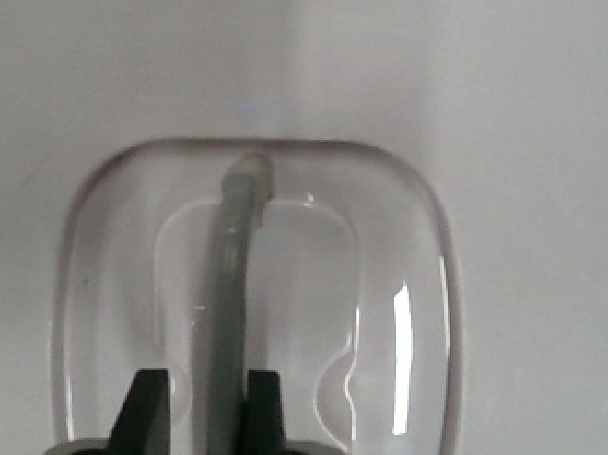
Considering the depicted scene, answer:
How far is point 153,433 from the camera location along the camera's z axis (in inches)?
5.67

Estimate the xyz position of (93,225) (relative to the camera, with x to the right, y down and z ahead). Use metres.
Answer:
(-0.049, 0.000, 0.163)

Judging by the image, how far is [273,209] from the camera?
15.8cm

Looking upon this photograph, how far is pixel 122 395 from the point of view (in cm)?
17.4

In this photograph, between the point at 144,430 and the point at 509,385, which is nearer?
the point at 144,430

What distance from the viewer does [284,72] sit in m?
0.155

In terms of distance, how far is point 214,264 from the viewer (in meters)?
0.156

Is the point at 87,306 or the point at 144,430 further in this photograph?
the point at 87,306

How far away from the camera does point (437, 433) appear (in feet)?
0.580

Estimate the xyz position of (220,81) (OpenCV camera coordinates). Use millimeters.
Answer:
(-19, -32, 155)

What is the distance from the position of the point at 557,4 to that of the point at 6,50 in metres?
0.121

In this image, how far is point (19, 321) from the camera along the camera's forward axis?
0.167m

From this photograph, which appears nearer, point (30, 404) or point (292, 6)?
point (292, 6)

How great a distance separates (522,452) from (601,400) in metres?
0.022

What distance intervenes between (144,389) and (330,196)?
58 mm

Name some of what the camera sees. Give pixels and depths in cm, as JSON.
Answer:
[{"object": "upright grey handle", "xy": [225, 269], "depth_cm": 15.0}]

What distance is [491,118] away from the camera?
15.9cm

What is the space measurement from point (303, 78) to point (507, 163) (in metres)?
0.049
